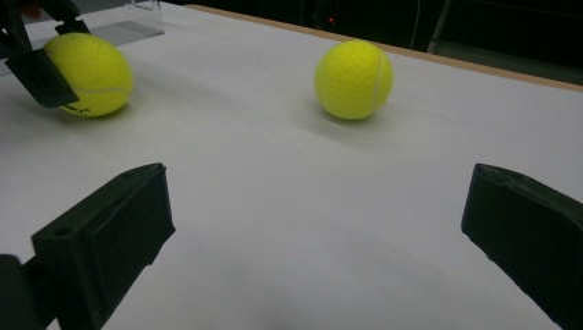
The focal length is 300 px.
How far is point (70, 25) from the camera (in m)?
0.256
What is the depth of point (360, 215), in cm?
18.6
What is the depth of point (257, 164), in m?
0.219
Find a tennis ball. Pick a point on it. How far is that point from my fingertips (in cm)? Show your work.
Where the fingertips would meet: at (314, 182), depth ≈ 11.2 cm
Tennis ball: at (352, 77), depth ≈ 22.9 cm
Forward = object depth - fingertip depth = 22.9 - 11.2 = 11.7 cm
Right of the fingertips ≈ 3.8 cm
Down from the fingertips ≈ -7.3 cm
Distance = √(forward² + right² + down²) = √(11.7² + 3.8² + (-7.3)²) = 14.3 cm
